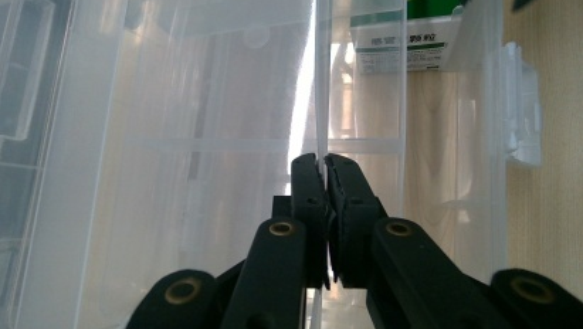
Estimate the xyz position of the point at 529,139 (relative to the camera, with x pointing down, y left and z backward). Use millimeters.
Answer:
(-16, -152, -195)

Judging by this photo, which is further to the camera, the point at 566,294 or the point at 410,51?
the point at 410,51

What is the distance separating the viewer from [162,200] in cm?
22.4

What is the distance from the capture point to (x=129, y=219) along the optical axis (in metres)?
0.233

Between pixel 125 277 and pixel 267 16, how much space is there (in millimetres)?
216

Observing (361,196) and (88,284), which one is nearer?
(361,196)

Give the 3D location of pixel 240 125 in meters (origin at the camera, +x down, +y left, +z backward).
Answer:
(-0.026, 0.034, -0.205)

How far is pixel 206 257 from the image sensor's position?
0.207 meters

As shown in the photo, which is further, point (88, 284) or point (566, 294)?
point (88, 284)

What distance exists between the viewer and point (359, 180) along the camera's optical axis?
0.093 m

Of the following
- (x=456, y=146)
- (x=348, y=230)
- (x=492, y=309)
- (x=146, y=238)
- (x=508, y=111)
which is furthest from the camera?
(x=456, y=146)

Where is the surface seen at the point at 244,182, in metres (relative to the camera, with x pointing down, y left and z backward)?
(0.011, 0.030, -0.200)

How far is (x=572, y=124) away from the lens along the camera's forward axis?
0.789 ft

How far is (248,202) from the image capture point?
198 millimetres

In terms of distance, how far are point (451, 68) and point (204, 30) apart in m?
0.208

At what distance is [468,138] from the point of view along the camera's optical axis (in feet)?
0.854

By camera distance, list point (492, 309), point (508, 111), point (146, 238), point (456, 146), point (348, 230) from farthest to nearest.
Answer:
1. point (456, 146)
2. point (146, 238)
3. point (508, 111)
4. point (348, 230)
5. point (492, 309)

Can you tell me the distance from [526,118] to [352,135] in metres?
0.130

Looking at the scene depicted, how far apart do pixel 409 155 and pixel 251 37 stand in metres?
0.166

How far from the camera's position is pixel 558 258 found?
0.230 metres

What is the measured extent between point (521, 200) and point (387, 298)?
0.773ft

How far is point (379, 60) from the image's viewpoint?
0.265 m

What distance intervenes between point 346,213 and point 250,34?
6.74 inches
